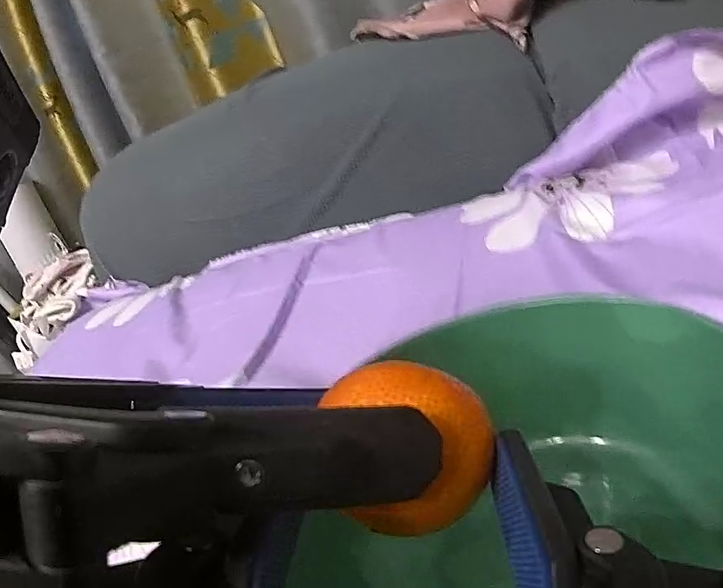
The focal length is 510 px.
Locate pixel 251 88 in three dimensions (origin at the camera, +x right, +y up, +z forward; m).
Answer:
(-0.163, 0.296, 0.681)

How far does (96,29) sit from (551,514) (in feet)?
4.163

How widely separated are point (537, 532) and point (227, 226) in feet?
2.164

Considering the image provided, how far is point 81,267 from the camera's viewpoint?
0.866 m

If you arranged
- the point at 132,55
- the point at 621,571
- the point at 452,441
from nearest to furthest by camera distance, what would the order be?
the point at 621,571
the point at 452,441
the point at 132,55

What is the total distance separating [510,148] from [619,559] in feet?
1.745

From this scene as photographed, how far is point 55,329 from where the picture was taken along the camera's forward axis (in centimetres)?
76.5

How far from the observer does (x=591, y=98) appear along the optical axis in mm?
476

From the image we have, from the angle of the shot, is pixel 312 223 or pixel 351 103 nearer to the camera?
pixel 351 103

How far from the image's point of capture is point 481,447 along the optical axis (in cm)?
10.3

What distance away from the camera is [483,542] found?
198 millimetres

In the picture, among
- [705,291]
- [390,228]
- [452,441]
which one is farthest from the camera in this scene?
[390,228]

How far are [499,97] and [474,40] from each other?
0.078 m

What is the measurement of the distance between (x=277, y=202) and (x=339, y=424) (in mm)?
591

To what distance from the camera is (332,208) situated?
0.625 m

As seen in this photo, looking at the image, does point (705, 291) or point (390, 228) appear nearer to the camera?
point (705, 291)

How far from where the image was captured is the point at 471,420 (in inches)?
4.10

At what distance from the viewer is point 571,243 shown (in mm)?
351

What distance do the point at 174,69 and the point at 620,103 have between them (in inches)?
38.92

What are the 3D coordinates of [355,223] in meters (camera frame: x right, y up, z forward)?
(-0.008, 0.087, 0.621)

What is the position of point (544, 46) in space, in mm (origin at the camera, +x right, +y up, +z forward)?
(199, 279, 494)

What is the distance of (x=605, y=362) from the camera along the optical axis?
0.651ft

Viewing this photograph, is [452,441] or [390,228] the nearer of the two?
[452,441]
